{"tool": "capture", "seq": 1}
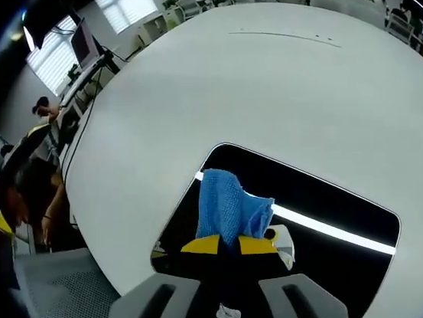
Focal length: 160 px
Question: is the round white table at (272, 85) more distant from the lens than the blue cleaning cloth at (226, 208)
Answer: Yes.

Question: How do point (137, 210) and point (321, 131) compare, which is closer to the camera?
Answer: Point (321, 131).

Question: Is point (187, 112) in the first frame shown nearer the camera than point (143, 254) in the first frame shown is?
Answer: No.

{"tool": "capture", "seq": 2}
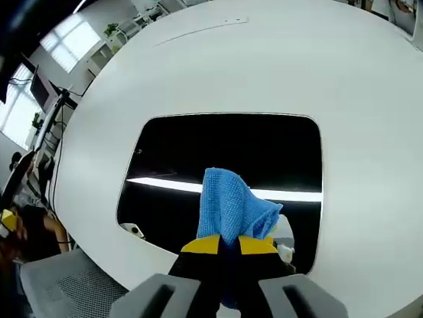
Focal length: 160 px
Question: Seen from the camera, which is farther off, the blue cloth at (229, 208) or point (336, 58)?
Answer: Point (336, 58).

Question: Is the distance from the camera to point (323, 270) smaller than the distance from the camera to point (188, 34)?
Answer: Yes.

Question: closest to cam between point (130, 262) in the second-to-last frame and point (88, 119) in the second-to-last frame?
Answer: Point (130, 262) in the second-to-last frame.

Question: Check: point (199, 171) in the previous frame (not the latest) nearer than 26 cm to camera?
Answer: Yes.

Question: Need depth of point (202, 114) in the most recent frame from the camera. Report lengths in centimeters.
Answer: 18.9 cm.

